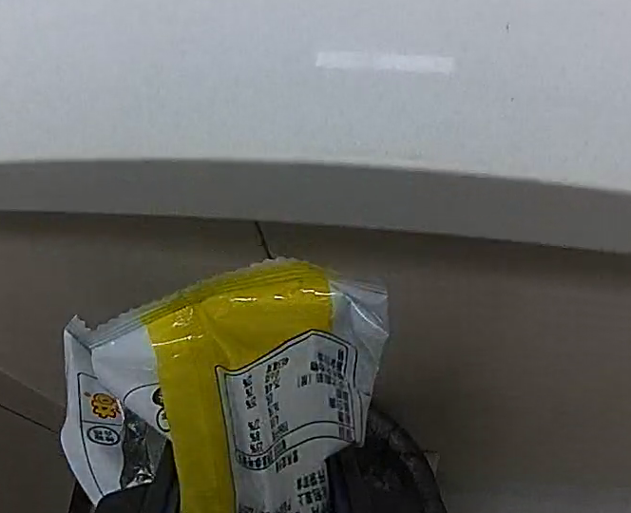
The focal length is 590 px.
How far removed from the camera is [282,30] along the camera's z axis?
0.223 meters

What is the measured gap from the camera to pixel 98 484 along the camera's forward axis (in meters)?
0.115

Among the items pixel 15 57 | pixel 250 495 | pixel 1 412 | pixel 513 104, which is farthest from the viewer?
pixel 1 412

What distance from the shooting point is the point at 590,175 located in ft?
0.576

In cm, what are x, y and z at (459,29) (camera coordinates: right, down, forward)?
(5.7, -8.9, 21.3)

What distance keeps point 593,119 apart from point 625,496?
2.936 ft

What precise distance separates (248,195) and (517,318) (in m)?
0.170

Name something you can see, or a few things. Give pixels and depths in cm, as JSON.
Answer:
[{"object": "bin", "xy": [415, 464], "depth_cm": 43.6}, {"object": "wrapper", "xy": [249, 388], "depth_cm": 10.5}]

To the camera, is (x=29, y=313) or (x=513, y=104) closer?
(x=513, y=104)

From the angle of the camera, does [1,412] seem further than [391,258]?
Yes

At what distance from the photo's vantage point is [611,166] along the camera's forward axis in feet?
0.578

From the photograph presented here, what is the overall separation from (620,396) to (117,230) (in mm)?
357

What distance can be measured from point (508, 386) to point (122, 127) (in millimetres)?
316

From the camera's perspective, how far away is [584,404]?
40.5cm

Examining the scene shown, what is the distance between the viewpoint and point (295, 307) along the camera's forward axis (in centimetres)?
11.4

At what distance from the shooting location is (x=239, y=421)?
10.3 cm

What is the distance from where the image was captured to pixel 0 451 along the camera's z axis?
678 mm

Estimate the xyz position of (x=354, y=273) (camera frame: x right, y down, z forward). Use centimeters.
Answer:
(2.0, 0.8, 29.0)
